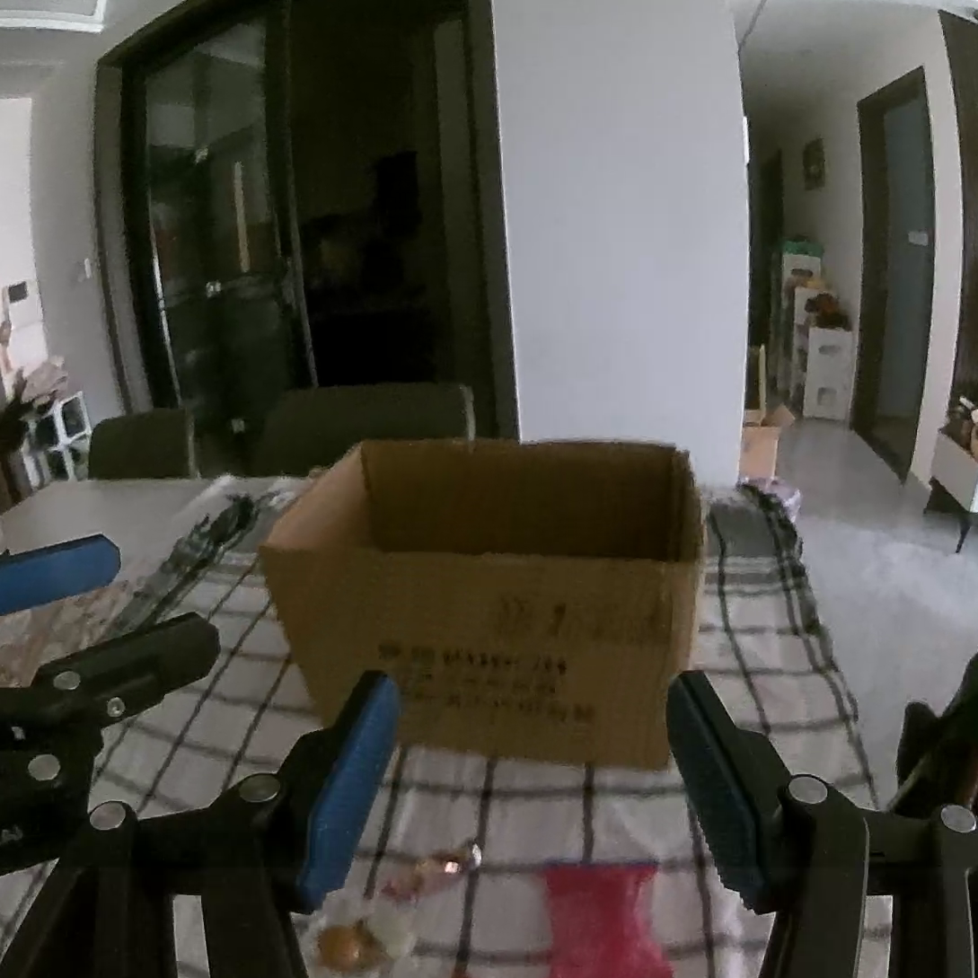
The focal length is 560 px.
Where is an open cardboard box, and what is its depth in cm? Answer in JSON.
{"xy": [497, 603], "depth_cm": 25.4}
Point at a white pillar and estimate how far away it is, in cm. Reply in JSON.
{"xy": [614, 226], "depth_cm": 117.7}
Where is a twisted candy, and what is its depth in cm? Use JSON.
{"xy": [434, 868], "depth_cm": 23.8}
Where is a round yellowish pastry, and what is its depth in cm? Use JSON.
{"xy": [349, 944], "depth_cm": 20.0}
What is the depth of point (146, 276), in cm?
150.7
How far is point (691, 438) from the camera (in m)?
1.404
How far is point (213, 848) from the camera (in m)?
0.062
